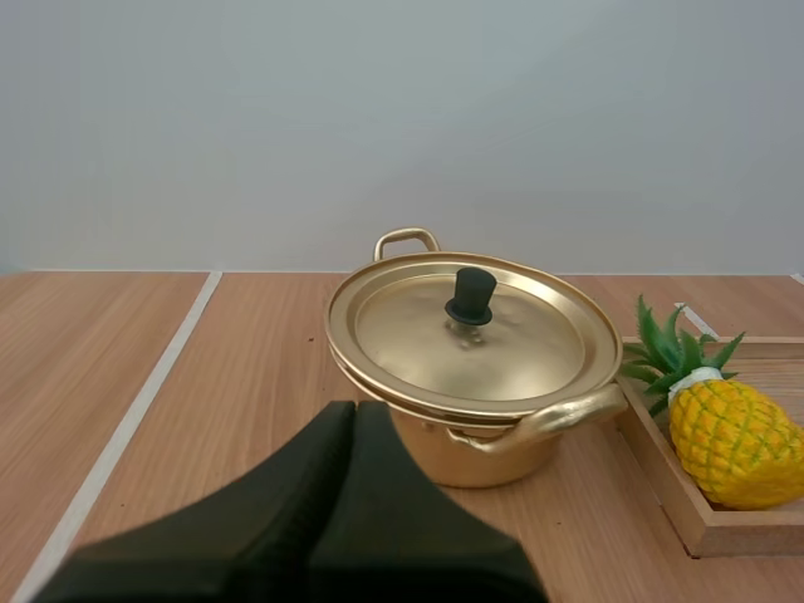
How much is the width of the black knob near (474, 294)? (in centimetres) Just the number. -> 2
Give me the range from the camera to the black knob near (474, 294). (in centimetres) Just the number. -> 27
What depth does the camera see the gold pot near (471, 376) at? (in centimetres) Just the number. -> 25
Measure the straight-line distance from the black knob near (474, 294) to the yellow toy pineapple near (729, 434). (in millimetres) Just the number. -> 143
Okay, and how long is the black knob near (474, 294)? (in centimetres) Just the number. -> 3
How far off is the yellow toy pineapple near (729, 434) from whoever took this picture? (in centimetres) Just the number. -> 24
